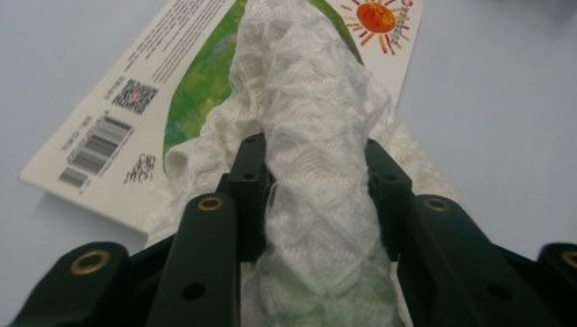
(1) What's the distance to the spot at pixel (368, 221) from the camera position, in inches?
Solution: ~2.8 in
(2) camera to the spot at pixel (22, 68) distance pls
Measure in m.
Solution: ~0.144 m
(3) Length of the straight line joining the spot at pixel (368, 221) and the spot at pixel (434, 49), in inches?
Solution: ~5.9 in
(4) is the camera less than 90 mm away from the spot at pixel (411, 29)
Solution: No
